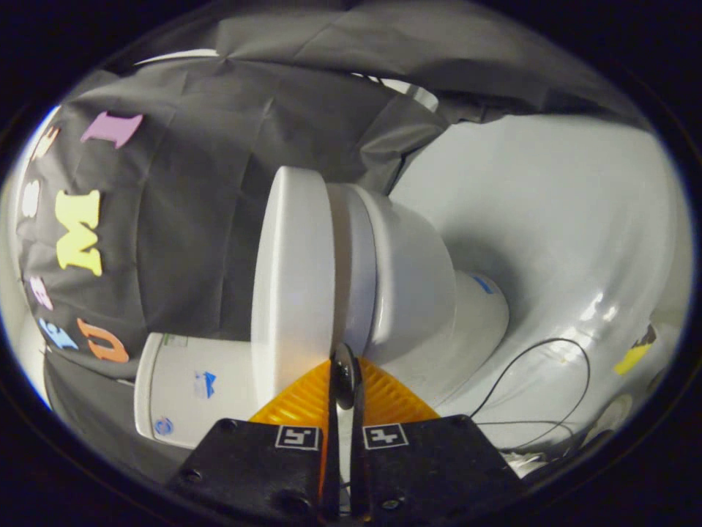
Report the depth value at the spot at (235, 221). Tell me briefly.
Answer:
In this image, the depth of the spot at (235, 221) is roughly 88.9 cm.
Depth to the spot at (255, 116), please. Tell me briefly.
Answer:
The distance from the camera to the spot at (255, 116) is 68.3 cm.
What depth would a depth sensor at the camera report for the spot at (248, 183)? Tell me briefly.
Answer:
The z-distance from the camera to the spot at (248, 183) is 84.6 cm.
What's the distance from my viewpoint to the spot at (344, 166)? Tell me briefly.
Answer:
The estimated depth of the spot at (344, 166) from the camera is 92.3 cm.
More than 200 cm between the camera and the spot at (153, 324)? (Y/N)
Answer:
N
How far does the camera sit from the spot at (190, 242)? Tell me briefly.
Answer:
From where the picture was taken, the spot at (190, 242) is about 81.8 cm away.
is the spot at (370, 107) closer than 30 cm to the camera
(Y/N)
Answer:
N
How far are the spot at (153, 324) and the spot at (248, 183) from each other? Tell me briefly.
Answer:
The spot at (153, 324) and the spot at (248, 183) are 90.4 cm apart.
